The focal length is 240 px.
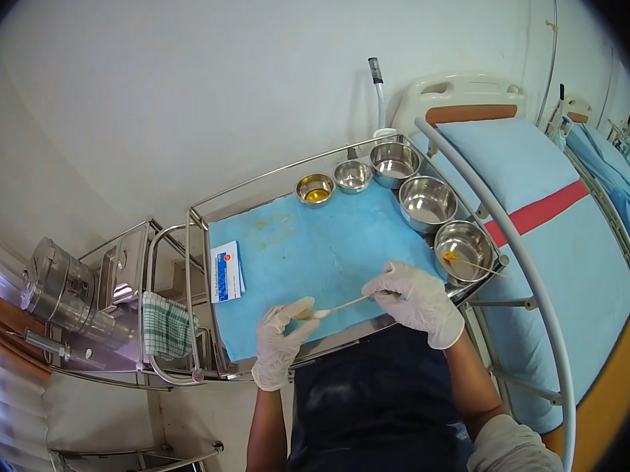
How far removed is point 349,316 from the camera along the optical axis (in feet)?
1.258

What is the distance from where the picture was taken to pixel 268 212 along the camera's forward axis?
1.773ft

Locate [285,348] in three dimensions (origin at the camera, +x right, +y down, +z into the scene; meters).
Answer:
(-0.042, 0.166, 0.324)

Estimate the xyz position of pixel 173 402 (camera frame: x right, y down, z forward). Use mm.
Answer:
(-864, 1044, 1039)

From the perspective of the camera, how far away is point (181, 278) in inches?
54.15

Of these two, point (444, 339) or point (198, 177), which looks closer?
point (444, 339)

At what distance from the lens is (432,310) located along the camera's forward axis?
0.268 meters

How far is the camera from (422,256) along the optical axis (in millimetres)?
424

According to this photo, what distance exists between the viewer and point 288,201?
0.548 metres

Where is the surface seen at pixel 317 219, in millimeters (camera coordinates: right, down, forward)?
(5, -34, 510)

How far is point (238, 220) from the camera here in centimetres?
54.3

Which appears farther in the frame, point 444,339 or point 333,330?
point 333,330

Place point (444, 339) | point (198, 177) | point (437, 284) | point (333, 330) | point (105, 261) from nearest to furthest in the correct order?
point (444, 339) < point (437, 284) < point (333, 330) < point (105, 261) < point (198, 177)

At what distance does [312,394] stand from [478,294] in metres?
0.550

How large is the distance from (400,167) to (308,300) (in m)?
0.388

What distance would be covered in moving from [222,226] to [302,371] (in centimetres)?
43.2

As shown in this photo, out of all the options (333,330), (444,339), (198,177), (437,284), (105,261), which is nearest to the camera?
(444,339)

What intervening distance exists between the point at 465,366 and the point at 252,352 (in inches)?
13.70

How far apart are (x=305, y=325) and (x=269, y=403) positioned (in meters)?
0.152

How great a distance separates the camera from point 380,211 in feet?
1.618

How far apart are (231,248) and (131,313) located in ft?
1.769

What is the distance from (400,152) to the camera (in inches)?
20.25

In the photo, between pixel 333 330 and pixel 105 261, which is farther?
pixel 105 261
